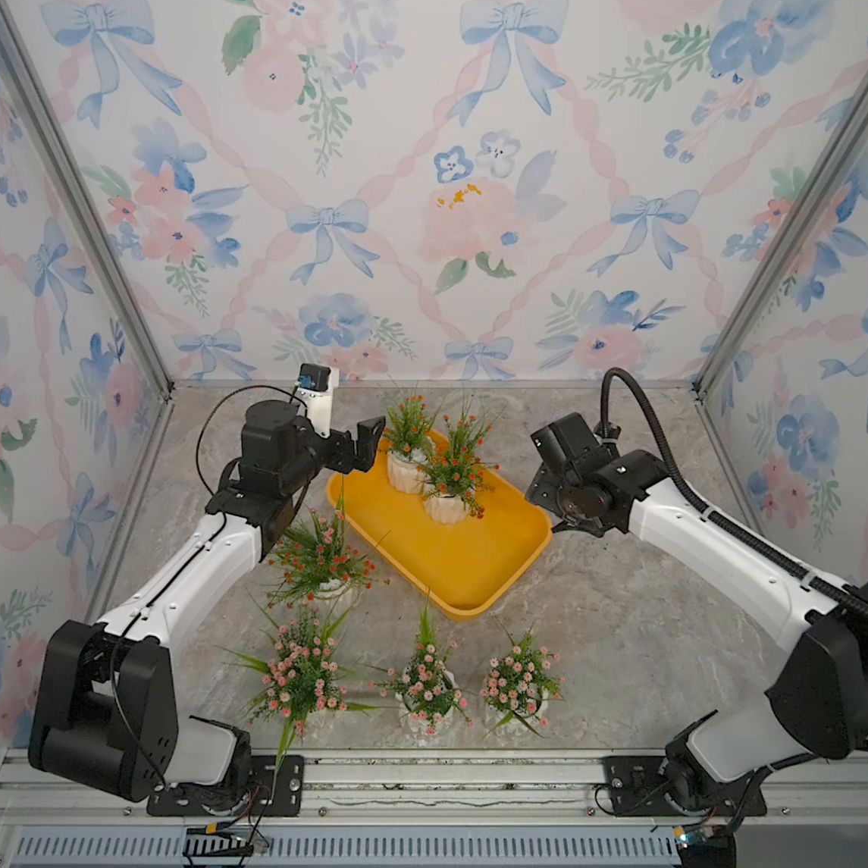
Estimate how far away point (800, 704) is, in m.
0.46
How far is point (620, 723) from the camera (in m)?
0.81
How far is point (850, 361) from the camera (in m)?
0.87
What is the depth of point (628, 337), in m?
1.18
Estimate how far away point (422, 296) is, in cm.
109.8
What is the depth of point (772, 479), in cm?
105.1
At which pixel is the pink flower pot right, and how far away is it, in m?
(515, 691), 0.691 m
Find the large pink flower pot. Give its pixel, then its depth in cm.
(303, 677), 69.3 cm
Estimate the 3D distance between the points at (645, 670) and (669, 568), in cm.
18.9
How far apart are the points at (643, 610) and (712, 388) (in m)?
0.58
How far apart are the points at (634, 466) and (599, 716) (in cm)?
43.3
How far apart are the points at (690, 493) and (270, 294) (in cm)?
83.9
